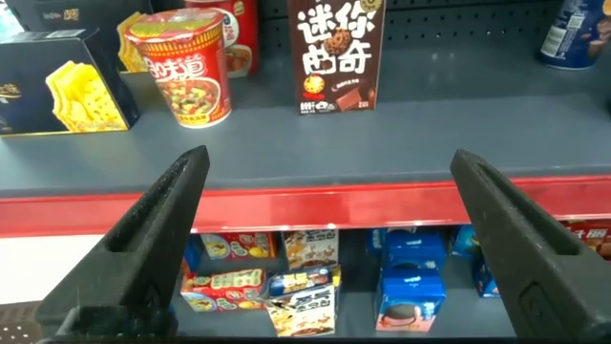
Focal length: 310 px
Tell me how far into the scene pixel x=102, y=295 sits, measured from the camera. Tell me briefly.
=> The distance from the camera to pixel x=102, y=295 is 65 millimeters.
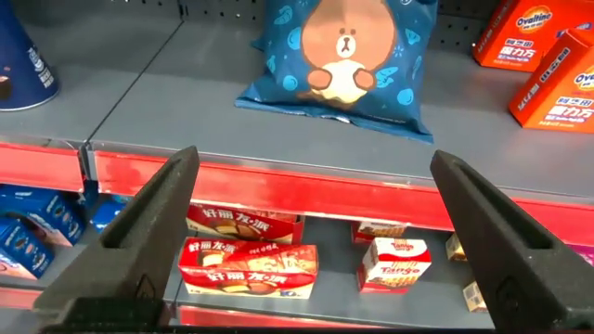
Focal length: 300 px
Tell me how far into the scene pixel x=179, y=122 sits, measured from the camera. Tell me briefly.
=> The distance from the camera to pixel x=179, y=122 is 296 millimeters.
